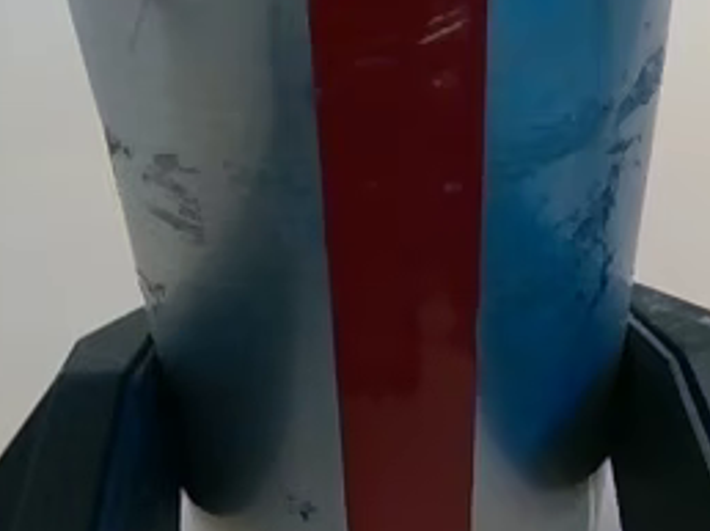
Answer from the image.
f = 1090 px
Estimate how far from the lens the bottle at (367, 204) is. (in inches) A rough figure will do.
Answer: 3
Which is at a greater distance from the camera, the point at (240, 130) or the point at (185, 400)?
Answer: point at (185, 400)
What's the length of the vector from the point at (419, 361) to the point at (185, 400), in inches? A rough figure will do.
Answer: 1
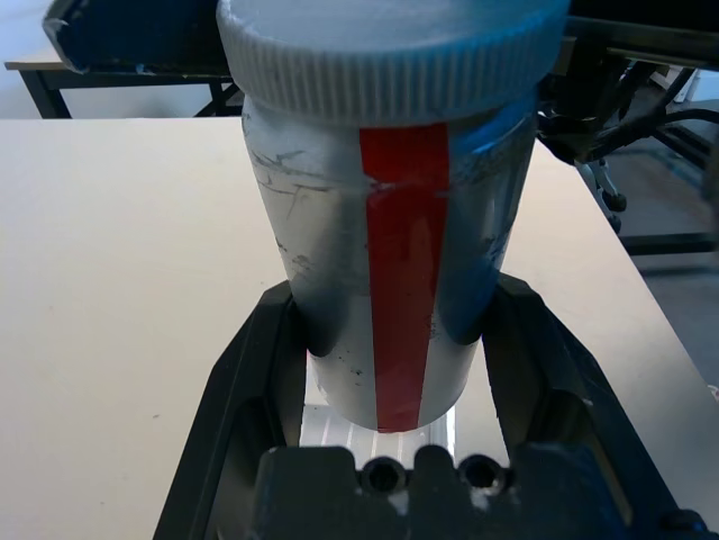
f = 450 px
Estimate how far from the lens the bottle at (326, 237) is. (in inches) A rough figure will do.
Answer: 3
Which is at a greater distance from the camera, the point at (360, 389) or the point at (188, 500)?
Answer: point at (360, 389)
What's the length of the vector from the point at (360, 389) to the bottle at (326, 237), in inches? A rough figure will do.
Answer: 2
